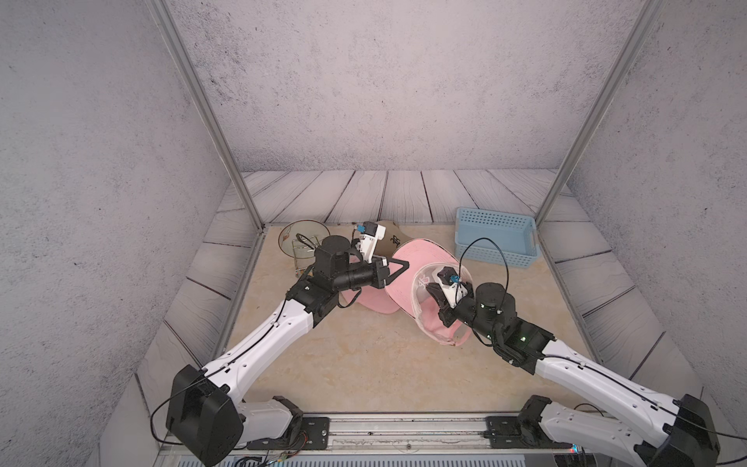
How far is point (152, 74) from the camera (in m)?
0.703
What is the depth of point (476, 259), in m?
1.088
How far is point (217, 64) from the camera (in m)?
0.814
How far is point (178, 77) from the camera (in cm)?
79.9
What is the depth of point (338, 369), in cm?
85.4
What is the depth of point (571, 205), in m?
1.046
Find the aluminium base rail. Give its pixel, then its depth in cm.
(313, 439), 73.3 cm
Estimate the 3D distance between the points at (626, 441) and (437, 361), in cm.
45.1
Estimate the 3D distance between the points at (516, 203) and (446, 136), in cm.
43.7
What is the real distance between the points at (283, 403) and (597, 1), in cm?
121.3
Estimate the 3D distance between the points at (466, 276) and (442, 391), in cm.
34.1
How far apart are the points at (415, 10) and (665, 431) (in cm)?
95.2
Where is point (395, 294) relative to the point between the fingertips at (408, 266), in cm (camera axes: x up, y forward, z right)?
-6.6, -1.0, -3.3
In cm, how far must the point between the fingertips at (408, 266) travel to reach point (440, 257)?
7.8
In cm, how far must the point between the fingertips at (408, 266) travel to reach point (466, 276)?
15.2
